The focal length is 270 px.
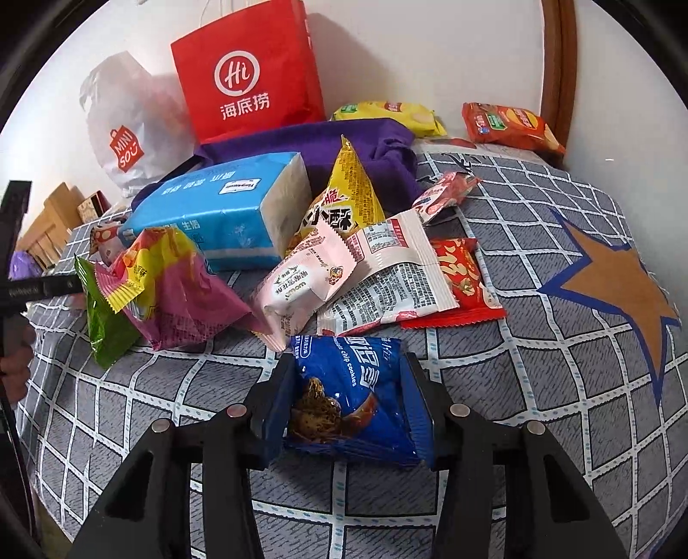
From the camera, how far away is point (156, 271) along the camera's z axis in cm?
10.0

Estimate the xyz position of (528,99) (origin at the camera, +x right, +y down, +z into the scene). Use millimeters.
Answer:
(365, -394, 335)

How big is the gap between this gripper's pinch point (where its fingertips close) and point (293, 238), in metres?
0.090

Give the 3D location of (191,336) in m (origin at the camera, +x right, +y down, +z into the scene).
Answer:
(-0.082, 0.023, 0.120)

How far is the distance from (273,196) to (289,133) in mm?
285

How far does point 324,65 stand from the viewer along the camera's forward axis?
0.352 meters

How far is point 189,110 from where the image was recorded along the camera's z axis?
325mm

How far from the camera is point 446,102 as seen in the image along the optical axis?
38.7cm

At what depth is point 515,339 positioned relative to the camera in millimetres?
116

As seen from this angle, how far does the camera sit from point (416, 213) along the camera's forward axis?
148mm

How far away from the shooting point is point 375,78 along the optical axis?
1.213 ft

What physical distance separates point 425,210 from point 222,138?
0.417 m

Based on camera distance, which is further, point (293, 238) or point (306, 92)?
point (306, 92)

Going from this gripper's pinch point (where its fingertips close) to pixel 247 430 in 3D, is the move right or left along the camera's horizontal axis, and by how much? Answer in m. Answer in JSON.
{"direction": "left", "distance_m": 0.032}

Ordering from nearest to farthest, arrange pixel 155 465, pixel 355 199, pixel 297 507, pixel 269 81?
pixel 155 465 → pixel 297 507 → pixel 355 199 → pixel 269 81

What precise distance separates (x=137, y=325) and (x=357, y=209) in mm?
143

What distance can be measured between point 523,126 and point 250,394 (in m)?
0.524

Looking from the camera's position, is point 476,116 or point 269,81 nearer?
point 269,81

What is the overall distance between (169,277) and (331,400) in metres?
0.096

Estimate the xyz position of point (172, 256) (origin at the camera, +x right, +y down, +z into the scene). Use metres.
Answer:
(-0.088, -0.018, 0.111)

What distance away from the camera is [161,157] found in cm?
36.2

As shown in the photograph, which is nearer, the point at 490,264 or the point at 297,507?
the point at 297,507

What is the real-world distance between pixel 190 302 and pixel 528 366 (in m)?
0.170

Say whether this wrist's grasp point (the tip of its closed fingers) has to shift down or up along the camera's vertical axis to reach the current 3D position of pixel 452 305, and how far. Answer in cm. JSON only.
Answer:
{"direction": "up", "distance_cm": 3.0}

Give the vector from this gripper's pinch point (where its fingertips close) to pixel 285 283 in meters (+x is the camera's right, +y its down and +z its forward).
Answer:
(-0.034, -0.041, 0.004)

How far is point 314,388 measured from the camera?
0.334ft

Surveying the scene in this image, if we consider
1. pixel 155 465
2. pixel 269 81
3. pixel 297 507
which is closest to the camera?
pixel 155 465
